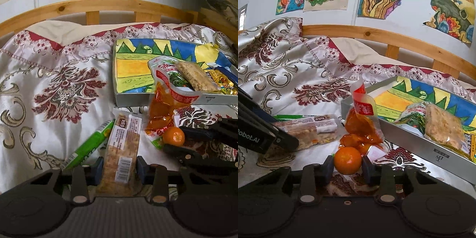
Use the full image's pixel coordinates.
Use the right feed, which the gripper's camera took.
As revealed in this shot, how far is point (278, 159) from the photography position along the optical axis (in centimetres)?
13.9

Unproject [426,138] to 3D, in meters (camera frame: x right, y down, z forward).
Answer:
(0.093, 0.024, 0.166)

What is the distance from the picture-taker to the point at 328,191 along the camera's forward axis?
0.117 m

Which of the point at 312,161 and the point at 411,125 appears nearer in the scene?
the point at 312,161

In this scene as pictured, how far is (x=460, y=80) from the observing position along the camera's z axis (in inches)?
16.45

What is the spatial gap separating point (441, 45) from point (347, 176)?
0.605 metres

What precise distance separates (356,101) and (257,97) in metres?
0.213

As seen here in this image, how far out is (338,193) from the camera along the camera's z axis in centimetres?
11.8

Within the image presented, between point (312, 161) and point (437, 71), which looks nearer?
point (312, 161)

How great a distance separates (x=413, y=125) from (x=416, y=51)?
15.33 inches

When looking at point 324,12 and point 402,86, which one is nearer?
point 402,86

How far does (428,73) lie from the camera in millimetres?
379

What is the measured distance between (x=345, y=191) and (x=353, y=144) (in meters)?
0.065

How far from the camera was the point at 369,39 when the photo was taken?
477 millimetres

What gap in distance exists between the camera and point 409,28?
0.452m

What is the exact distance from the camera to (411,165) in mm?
165

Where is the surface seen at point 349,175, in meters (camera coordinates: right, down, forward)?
(-0.007, 0.059, 0.134)

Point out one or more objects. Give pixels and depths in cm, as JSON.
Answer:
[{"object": "orange snack pouch", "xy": [361, 124], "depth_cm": 17.1}, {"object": "small tangerine", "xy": [347, 160], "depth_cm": 13.1}, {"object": "grey tray", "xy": [410, 141], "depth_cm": 18.1}]
